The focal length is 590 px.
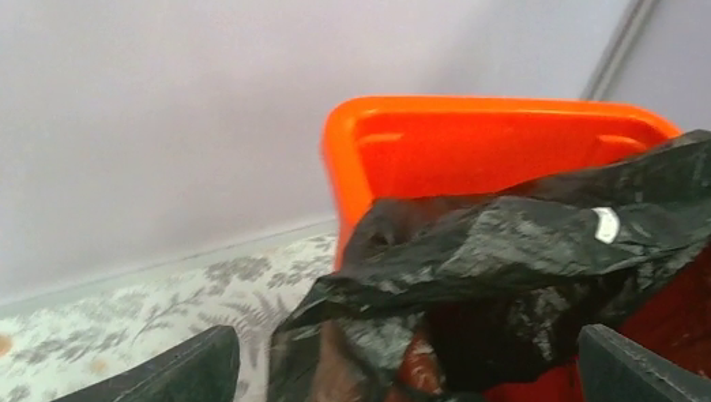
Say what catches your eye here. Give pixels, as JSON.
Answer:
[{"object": "small white tag", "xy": [605, 224]}]

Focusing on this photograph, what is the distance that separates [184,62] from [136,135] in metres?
0.09

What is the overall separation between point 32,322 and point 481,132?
0.53 m

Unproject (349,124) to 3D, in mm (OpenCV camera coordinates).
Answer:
(-2, -48, 384)

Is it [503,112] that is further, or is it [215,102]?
[215,102]

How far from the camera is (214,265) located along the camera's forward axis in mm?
762

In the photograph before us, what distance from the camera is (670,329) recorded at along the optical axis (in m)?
0.40

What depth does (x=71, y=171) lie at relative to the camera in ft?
2.00

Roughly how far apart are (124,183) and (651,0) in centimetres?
74.6

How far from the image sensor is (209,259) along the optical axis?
766mm

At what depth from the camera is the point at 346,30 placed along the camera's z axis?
2.136 feet

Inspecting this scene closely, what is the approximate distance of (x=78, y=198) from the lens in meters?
0.63

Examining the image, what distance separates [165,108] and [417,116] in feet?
1.00

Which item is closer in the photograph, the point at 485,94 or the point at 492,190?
the point at 492,190

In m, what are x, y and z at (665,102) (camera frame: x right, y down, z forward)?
(0.469, -0.149, 0.853)

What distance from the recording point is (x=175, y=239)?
0.74 m

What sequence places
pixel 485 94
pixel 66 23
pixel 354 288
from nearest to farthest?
1. pixel 354 288
2. pixel 66 23
3. pixel 485 94

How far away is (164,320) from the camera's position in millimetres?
692
